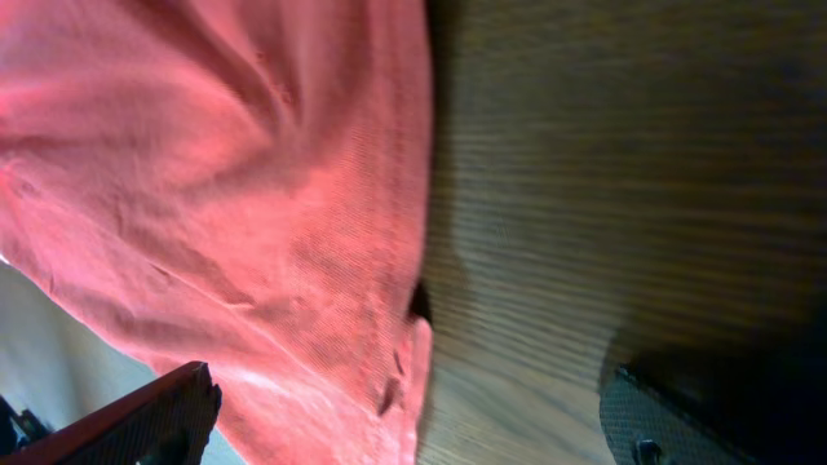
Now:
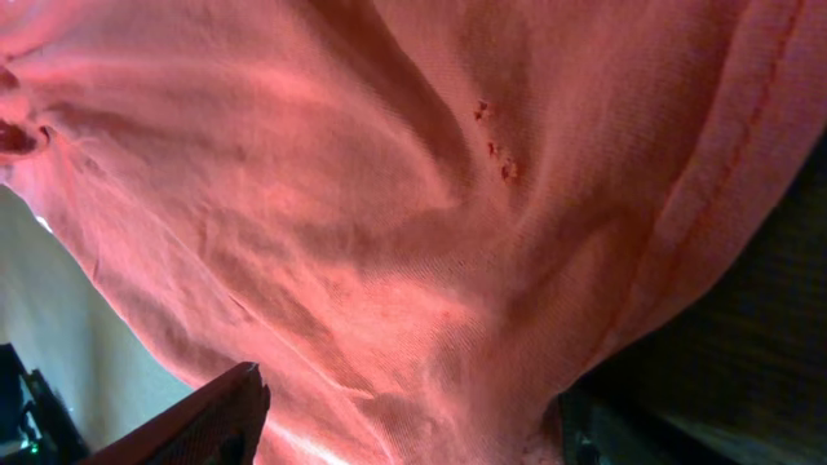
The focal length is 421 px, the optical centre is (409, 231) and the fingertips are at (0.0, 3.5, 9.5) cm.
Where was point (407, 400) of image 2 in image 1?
[276, 295]
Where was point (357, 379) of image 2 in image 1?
[239, 295]
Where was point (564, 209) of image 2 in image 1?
[320, 115]
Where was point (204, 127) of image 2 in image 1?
[105, 128]
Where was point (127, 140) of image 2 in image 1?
[48, 154]
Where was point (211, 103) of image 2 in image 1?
[105, 107]
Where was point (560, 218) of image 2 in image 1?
[320, 122]
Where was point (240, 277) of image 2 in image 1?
[151, 242]
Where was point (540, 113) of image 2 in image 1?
[295, 51]
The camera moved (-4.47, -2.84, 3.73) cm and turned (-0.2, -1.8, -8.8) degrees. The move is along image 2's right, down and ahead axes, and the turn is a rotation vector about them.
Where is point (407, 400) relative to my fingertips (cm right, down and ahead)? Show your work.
Match in image 1: (276, 295)
Lens distortion: small
Corrected for the turn = (276, 295) rotated by (0.2, 1.8, 8.8) degrees = (282, 273)
Disparity in y = 273 - 400 = -127 px
Pixels from centre = 273 - 231 = 42 px
Depth = (focal length * move down - pixels from centre * move ahead) / disparity = (421 * (-2.84) - 42 * 3.73) / (-127) = (-1195.64 - 156.66) / (-127) = -1352.3 / (-127) = 10.6 cm
Right of the camera = (x - centre x) * depth / focal length = (407 - 409) * 10.6 / 421 = -0.1 cm
Down from the camera = (y - centre y) * depth / focal length = (400 - 231) * 10.6 / 421 = 4.3 cm
Offset = (right, down, depth) - fingertips = (-0.1, 4.3, 10.6) - (0.0, 3.5, 9.5) = (-0.1, 0.8, 1.1) cm
Would closing now pinch that exact spot? maybe
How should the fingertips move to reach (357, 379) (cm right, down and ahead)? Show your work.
Match in image 1: (239, 295)
Lens distortion: small
Corrected for the turn = (239, 295) rotated by (0.2, 1.8, 8.8) degrees = (247, 267)
Disparity in y = 267 - 379 = -112 px
Pixels from centre = 267 - 231 = 36 px
Depth = (focal length * move down - pixels from centre * move ahead) / disparity = (421 * (-2.84) - 36 * 3.73) / (-112) = (-1195.64 - 134.28) / (-112) = -1329.92 / (-112) = 11.9 cm
Right of the camera = (x - centre x) * depth / focal length = (357 - 409) * 11.9 / 421 = -1.5 cm
Down from the camera = (y - centre y) * depth / focal length = (379 - 231) * 11.9 / 421 = 4.2 cm
Offset = (right, down, depth) - fingertips = (-1.5, 4.2, 11.9) - (0.0, 3.5, 9.5) = (-1.5, 0.7, 2.4) cm
Would closing now pinch that exact spot? no
